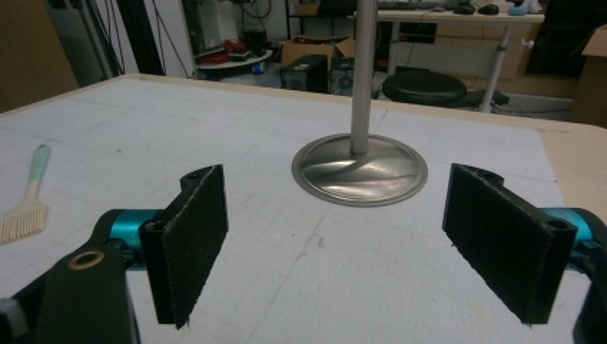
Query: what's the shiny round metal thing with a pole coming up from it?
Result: the base of a metal stand
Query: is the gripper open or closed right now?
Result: it's open
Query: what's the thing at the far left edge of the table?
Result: it's a brush with pale bristles and a light green handle.
Query: How far away does the brush located at [27, 202] sit from the point where this was shot, in cm? Round it. Say it as you would aloud.
Result: Thirty-two centimetres.
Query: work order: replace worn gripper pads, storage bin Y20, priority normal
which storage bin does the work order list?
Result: the work order lists storage bin Y20.
